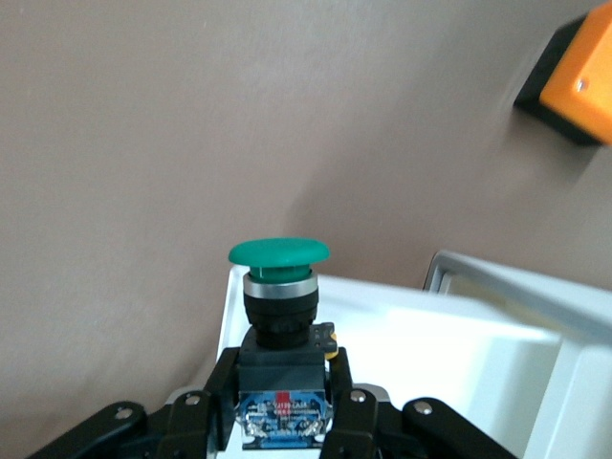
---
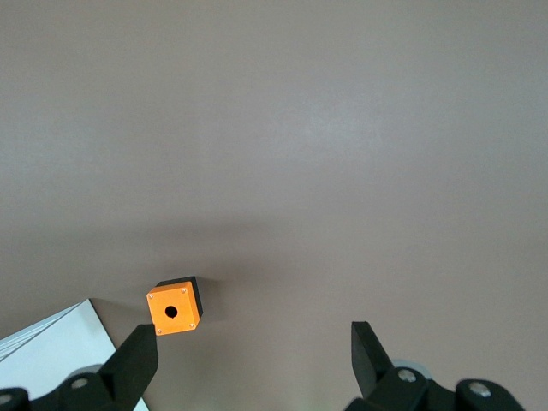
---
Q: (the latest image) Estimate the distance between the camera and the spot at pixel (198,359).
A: 651 mm.
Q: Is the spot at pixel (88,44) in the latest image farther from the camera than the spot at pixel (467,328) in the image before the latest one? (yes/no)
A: Yes.
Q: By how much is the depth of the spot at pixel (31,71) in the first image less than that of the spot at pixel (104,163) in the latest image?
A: 332 mm.
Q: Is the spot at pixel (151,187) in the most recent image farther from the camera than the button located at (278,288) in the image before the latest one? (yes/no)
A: Yes.
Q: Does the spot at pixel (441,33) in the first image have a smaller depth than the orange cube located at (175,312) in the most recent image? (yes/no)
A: Yes.
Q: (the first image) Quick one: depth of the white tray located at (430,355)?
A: 272 mm.
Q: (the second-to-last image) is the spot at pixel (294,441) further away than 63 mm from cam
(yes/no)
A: Yes.
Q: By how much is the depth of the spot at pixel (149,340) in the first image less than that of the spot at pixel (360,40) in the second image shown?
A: 265 mm.
